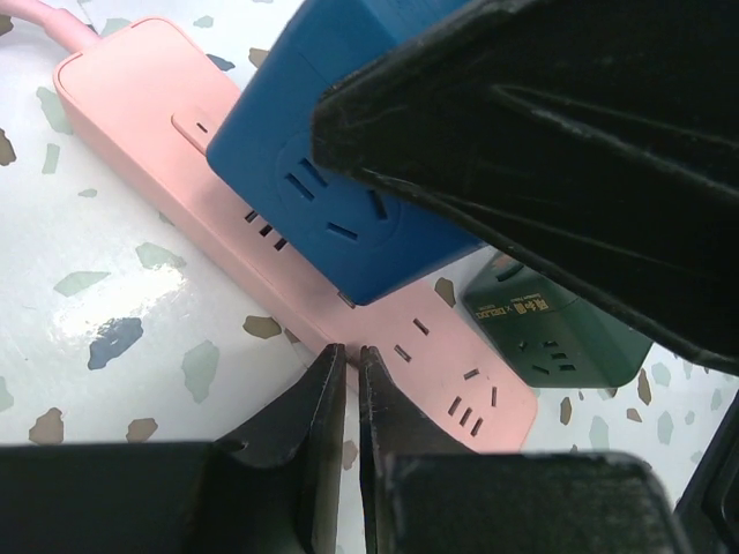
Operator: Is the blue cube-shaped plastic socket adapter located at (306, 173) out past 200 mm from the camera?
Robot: No.
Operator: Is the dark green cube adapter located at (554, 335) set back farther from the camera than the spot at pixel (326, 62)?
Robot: Yes.
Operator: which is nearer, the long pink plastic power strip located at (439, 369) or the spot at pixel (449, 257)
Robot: The spot at pixel (449, 257).
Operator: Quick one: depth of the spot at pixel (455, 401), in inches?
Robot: About 6.5 in.
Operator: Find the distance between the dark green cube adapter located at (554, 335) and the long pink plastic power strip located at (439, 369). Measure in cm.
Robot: About 5.0 cm.
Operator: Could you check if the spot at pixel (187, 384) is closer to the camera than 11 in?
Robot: Yes.
